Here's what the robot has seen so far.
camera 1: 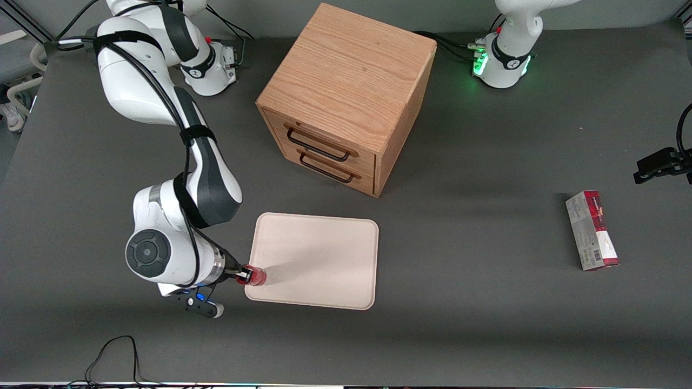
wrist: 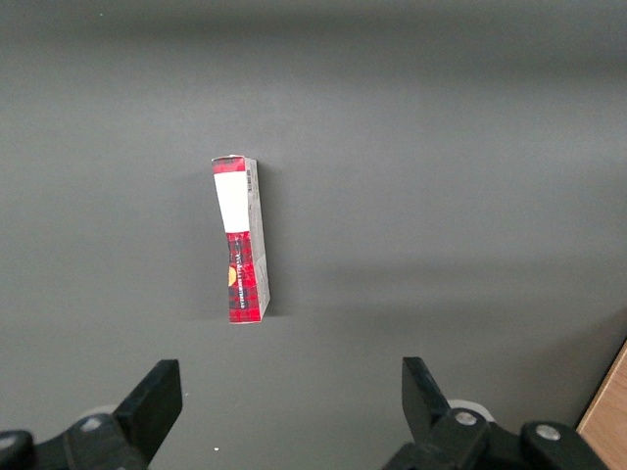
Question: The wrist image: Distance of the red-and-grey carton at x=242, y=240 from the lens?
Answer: 0.459 m

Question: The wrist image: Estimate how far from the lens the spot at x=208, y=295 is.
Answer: 0.551 m

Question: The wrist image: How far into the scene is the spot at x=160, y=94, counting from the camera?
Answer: 0.496 m

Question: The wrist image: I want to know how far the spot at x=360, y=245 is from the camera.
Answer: 0.538 m

